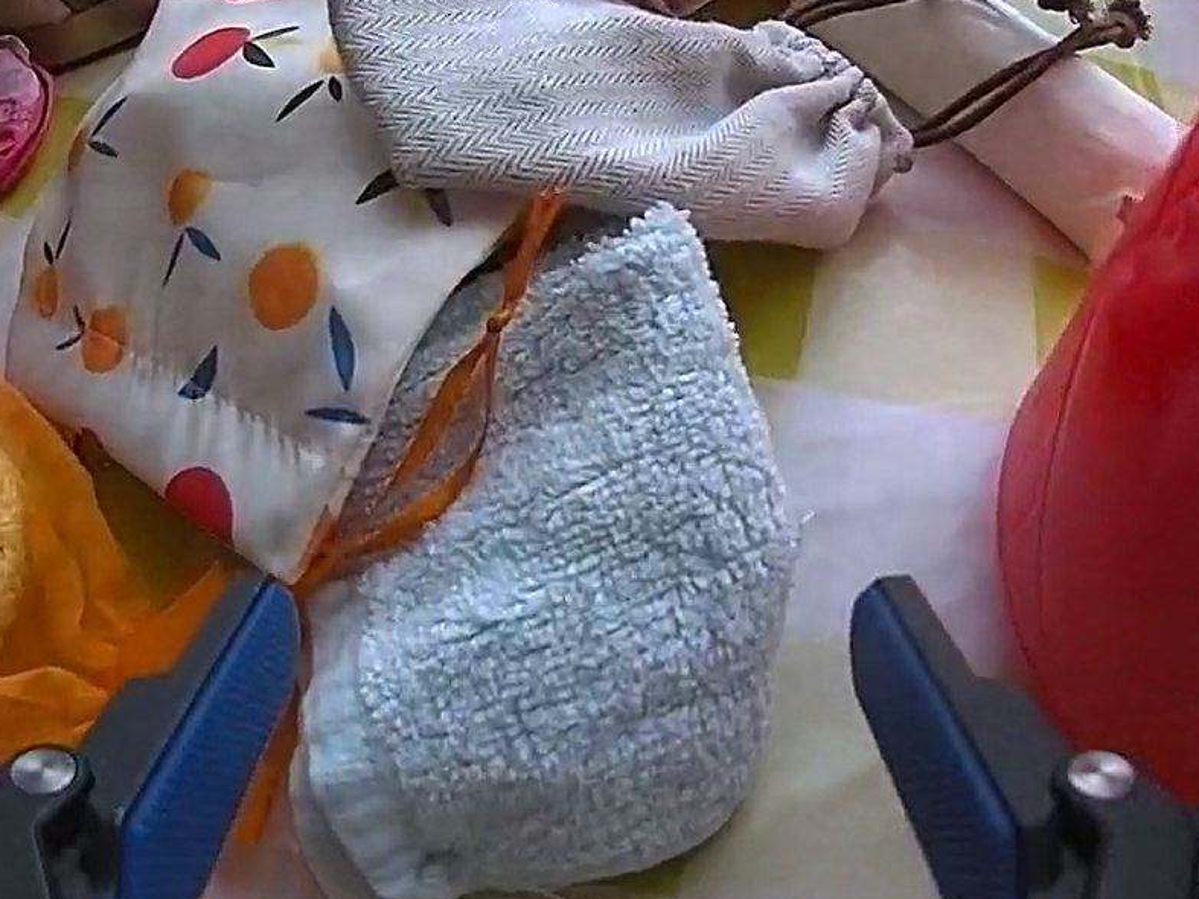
<question>Give me the width of the blue terry towel located at (532, 701), please. In inches, please.</question>
<answer>Roughly 2.4 in.</answer>
<question>Estimate depth: the orange-print fabric bag located at (236, 282). In inches, please.</question>
<answer>Around 6.3 in.</answer>
